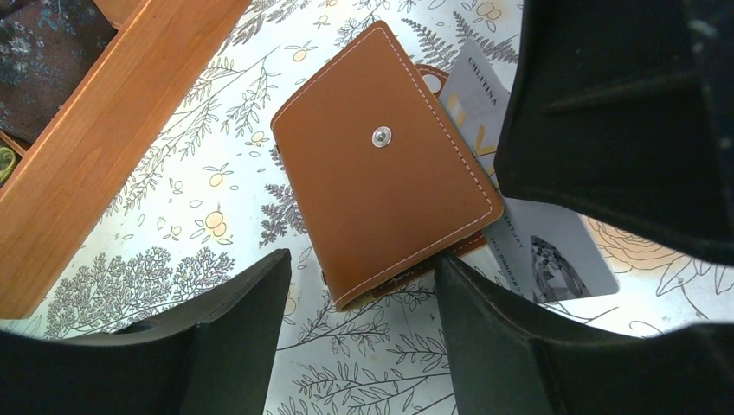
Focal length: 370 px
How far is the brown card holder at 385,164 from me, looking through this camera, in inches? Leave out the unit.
5.9
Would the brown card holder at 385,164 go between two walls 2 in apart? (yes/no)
No
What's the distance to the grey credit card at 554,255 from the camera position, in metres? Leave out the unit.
0.112
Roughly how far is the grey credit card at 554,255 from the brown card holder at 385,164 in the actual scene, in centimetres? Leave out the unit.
7.0
